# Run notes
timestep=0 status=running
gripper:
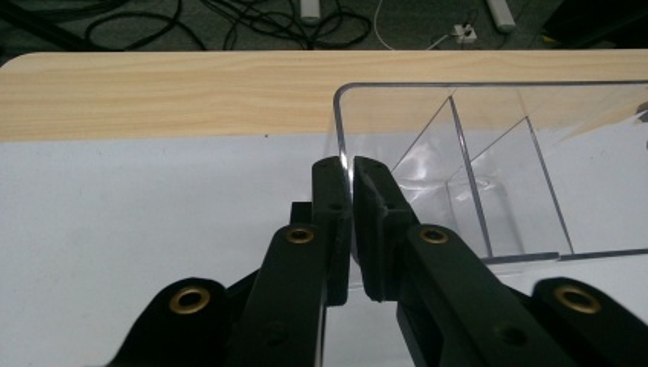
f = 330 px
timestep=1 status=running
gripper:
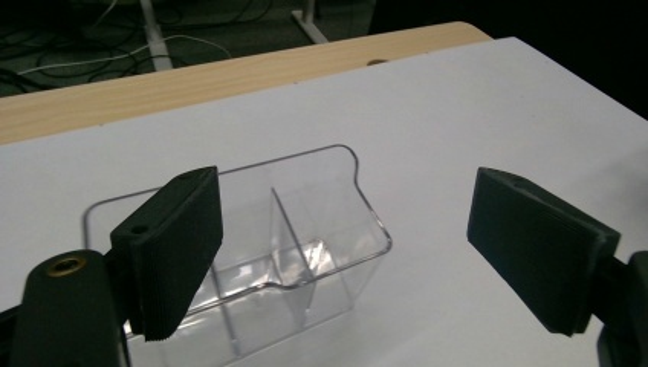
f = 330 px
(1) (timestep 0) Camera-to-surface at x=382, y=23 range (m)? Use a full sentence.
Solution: The camera's distance to the surface at x=382, y=23 comes out to 1.207 m.
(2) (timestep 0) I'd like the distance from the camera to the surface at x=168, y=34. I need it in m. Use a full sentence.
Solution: The camera's distance to the surface at x=168, y=34 comes out to 1.080 m.
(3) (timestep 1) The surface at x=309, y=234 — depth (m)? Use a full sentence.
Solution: Seen from the camera, the surface at x=309, y=234 lies at a depth of 0.229 m.
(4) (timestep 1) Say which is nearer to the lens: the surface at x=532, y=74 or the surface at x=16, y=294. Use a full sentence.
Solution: The surface at x=532, y=74 and the surface at x=16, y=294 differ in depth, and the closer of them is the surface at x=16, y=294.
